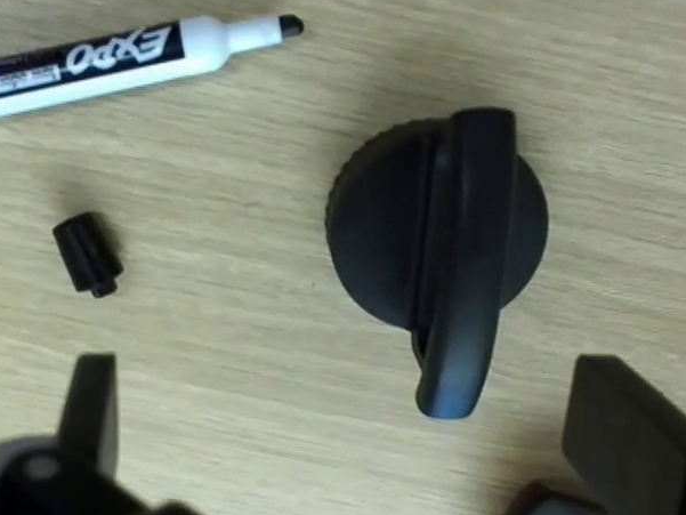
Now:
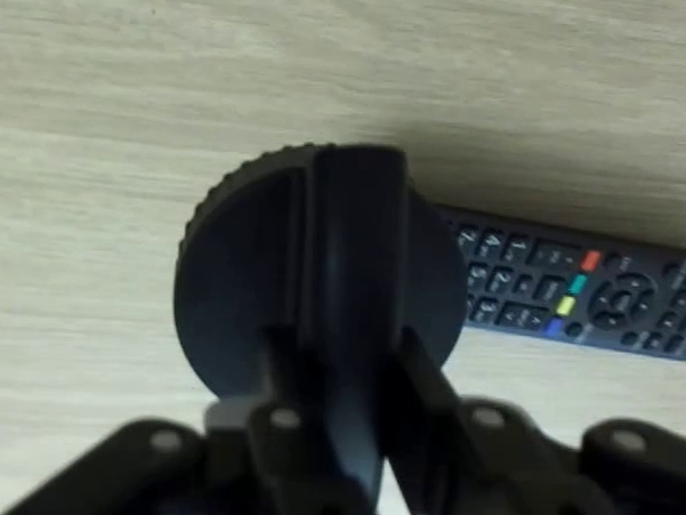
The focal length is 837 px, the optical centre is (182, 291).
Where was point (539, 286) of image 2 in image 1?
out of view
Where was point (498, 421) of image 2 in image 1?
on the gripper
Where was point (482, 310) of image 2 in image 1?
out of view
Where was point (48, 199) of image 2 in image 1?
[183, 445]
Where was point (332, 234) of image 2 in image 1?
moved
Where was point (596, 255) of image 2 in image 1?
out of view
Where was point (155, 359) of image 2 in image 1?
out of view
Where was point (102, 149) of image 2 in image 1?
[243, 404]
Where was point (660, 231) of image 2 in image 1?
out of view
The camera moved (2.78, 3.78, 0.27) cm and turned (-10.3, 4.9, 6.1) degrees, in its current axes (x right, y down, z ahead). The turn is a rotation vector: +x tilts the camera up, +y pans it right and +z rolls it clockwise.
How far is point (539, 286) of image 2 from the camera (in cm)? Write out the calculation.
Same point in image 1: out of view, so can't triangulate
Depth ≈ 32.8 cm
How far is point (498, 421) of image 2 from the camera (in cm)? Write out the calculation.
Same point in image 1: it moves with the camera, so can't triangulate
Depth ≈ 12.7 cm
